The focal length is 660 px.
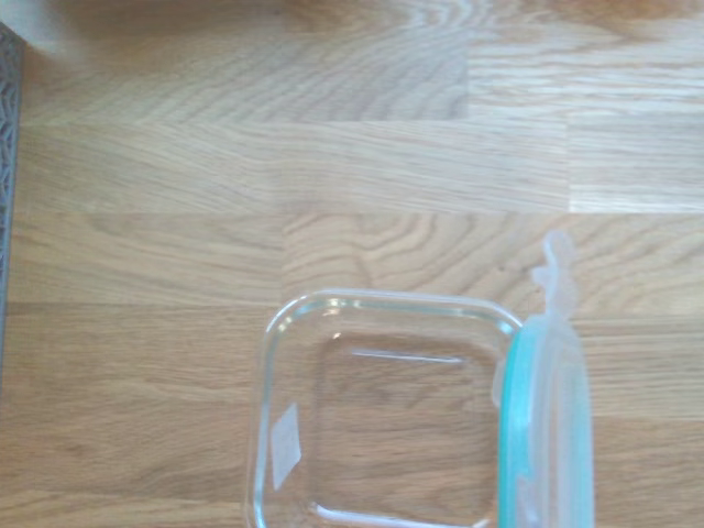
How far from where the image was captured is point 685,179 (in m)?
0.33

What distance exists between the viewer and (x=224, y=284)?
356 millimetres

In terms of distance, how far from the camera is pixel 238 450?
34.4 cm

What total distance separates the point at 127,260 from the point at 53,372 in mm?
72

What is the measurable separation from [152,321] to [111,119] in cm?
11.8

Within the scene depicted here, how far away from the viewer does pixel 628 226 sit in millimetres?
334

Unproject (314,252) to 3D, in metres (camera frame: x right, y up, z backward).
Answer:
(-0.025, 0.008, -0.352)

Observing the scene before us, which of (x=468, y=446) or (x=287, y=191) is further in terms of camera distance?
(x=287, y=191)

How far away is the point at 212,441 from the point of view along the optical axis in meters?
0.35

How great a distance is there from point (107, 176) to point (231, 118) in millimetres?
77

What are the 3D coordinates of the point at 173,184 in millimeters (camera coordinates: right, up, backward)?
(-104, 46, -366)

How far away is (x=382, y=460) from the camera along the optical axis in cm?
33.3

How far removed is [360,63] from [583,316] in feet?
0.59

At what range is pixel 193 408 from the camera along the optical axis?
349 millimetres

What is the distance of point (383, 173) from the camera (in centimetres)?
35.2

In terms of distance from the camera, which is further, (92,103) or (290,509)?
(92,103)

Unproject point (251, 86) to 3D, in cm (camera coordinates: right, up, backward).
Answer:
(-6.1, 10.1, -36.9)

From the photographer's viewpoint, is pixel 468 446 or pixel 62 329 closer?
pixel 468 446

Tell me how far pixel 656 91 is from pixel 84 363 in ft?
1.09

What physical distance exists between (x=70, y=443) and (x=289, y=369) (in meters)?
0.12

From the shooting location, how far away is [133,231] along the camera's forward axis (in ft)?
1.20
